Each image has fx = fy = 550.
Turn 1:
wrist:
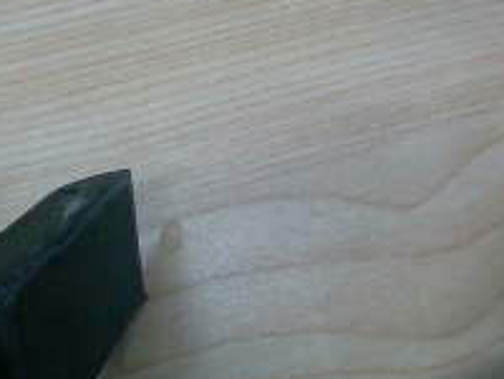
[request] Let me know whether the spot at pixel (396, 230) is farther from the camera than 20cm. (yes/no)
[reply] No.
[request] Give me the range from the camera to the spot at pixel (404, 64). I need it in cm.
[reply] 12.0cm.
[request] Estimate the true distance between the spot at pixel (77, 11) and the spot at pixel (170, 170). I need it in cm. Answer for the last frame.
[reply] 5.1cm.
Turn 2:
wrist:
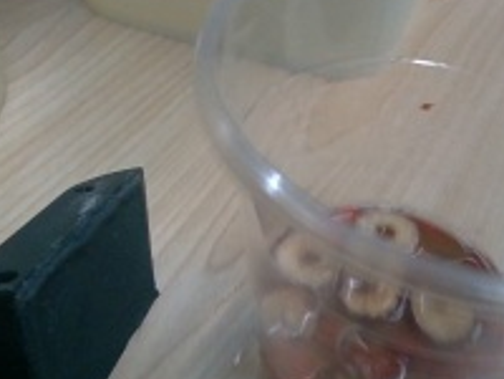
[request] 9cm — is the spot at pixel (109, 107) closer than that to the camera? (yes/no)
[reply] No.
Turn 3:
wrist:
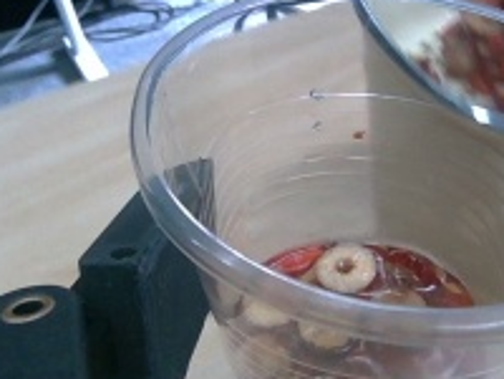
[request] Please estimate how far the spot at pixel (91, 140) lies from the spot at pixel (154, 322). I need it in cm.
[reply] 32.9cm.
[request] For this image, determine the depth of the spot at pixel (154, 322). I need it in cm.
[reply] 7.8cm.
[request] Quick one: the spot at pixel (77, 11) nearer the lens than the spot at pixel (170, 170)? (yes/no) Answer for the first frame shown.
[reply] No.
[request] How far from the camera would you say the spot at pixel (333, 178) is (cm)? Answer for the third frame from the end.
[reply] 11.0cm.
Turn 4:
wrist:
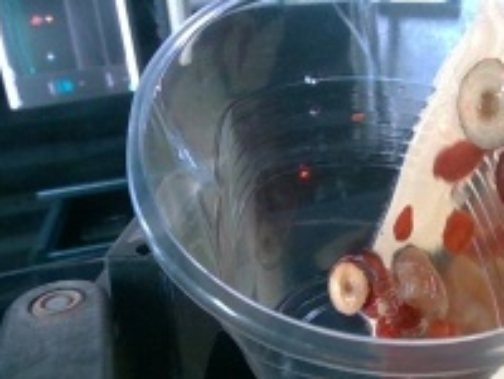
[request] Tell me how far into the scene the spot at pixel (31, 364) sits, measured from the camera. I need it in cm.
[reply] 6.3cm.
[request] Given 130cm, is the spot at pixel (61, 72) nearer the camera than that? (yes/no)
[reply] No.
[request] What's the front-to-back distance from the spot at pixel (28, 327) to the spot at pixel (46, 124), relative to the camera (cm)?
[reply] 190.8cm.
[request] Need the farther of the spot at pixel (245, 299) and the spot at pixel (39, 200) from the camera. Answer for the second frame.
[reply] The spot at pixel (39, 200).
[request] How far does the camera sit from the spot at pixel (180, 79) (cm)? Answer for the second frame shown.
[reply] 22.0cm.
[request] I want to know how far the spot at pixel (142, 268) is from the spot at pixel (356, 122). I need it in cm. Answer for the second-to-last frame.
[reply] 7.4cm.
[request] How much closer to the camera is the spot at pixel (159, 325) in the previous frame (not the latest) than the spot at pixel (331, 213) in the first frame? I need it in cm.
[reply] 2.7cm.
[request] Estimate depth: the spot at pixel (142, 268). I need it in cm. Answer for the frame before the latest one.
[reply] 7.5cm.
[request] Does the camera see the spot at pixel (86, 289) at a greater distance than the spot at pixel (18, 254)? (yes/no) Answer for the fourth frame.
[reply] No.
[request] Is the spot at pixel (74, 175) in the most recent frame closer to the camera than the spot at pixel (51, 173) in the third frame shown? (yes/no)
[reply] No.
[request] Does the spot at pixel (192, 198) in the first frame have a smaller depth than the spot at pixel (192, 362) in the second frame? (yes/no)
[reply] Yes.
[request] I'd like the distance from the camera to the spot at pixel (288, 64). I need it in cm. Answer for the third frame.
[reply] 11.8cm.
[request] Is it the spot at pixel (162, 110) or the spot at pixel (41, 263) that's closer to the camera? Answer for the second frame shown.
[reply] The spot at pixel (41, 263).
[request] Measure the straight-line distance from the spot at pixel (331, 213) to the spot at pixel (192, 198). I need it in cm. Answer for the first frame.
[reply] 2.8cm.
